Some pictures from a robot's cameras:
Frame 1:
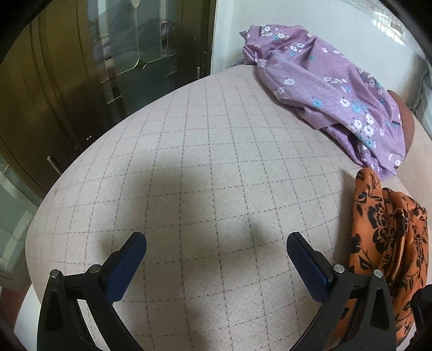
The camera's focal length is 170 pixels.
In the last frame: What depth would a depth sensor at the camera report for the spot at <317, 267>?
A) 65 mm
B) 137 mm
A)

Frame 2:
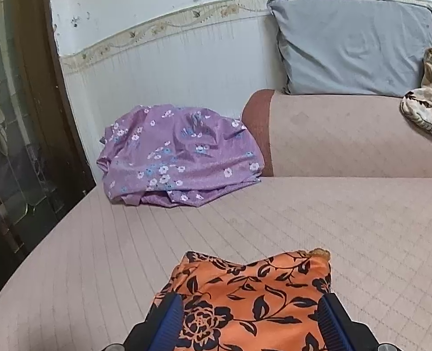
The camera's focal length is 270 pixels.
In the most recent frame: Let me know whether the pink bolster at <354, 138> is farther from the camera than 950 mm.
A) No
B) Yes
A)

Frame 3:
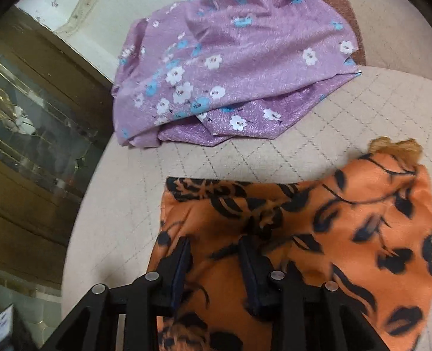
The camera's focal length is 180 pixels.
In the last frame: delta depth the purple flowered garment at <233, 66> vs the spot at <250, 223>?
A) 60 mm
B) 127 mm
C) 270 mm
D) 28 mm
A)

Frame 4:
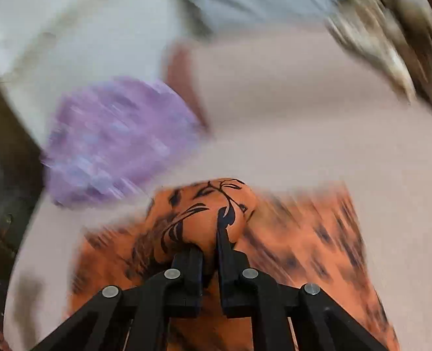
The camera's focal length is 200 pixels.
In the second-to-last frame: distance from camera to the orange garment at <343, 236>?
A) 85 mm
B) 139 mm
A)

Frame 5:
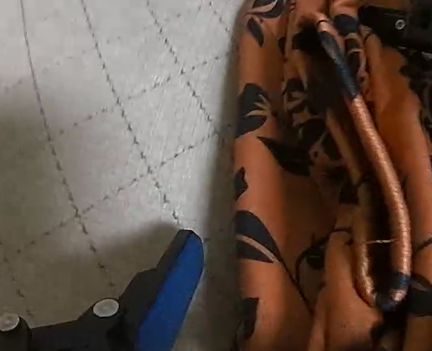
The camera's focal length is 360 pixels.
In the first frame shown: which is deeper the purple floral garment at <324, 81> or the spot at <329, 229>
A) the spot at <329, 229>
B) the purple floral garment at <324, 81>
B)

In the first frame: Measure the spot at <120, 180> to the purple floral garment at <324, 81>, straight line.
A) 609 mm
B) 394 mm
B)

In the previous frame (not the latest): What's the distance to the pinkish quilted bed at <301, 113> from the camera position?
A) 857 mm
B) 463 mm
B)

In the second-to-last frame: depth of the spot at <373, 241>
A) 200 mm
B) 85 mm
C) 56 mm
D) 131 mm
A)

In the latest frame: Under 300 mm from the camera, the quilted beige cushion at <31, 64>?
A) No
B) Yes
B)

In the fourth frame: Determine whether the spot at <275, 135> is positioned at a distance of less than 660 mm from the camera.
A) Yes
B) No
A)

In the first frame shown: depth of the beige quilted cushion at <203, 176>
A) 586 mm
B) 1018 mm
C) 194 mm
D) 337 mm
C)

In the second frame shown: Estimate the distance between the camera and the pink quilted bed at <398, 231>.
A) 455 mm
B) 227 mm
A)

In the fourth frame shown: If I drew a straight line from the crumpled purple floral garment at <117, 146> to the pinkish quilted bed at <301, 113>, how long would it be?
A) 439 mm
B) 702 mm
A)

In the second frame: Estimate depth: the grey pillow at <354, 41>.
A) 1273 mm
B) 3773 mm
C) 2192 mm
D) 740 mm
D)

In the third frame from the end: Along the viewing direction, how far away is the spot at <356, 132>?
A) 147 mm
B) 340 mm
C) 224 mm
A)

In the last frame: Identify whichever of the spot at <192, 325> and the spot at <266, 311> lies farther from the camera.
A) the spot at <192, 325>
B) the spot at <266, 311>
A)

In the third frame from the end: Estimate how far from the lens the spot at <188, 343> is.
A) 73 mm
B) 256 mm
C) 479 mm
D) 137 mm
A)

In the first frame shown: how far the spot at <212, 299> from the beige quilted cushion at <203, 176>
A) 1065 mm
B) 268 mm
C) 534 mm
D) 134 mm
D)

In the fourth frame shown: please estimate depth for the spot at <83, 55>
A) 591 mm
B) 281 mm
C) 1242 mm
A)

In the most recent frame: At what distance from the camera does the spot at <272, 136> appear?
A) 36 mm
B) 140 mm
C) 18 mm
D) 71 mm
B)

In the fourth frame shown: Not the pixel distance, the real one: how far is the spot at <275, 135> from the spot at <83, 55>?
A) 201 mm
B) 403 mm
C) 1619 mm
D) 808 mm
D)

